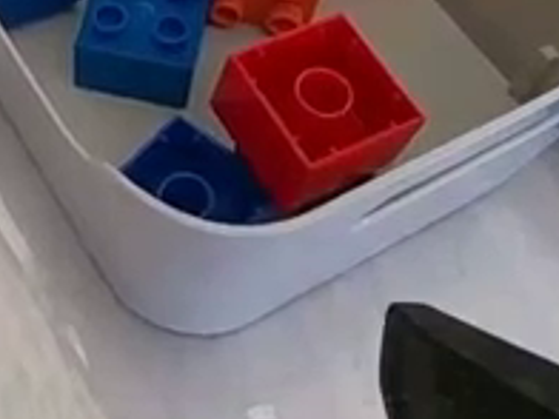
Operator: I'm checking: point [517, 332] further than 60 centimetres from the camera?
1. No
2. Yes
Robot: 1.
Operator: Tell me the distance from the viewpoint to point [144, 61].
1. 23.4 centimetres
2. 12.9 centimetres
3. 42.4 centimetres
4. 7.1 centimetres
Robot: 1.
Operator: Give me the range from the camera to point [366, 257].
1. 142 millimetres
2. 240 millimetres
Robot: 2.
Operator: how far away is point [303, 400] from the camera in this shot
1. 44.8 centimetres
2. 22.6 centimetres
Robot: 2.
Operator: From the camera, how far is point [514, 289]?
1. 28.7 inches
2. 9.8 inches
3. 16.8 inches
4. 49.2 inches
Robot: 2.
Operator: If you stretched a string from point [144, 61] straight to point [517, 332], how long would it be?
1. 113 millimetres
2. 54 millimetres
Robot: 1.
